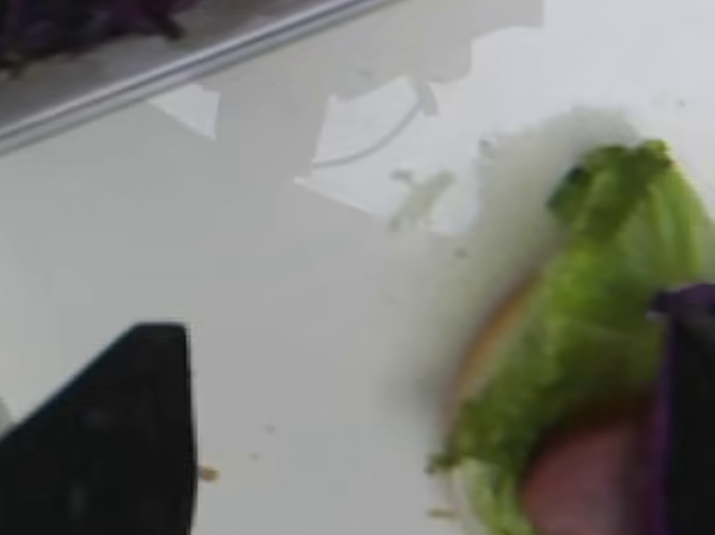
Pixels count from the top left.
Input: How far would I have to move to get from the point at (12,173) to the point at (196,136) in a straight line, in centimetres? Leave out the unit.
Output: 3.7
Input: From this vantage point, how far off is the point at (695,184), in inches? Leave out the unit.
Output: 9.3
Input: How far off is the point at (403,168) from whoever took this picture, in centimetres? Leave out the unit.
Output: 23.2
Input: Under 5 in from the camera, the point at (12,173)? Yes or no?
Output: no
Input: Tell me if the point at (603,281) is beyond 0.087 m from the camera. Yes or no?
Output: yes
